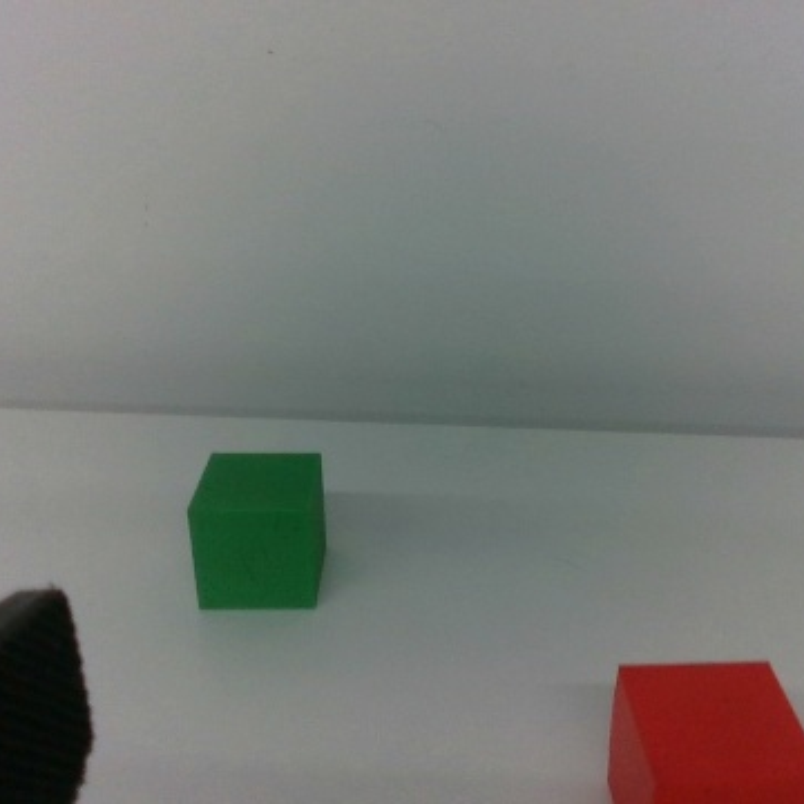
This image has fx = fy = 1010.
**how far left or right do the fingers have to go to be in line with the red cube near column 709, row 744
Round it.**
7 centimeters to the right

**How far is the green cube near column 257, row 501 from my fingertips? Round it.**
31 centimeters

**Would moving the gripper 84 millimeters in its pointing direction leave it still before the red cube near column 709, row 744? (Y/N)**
Y

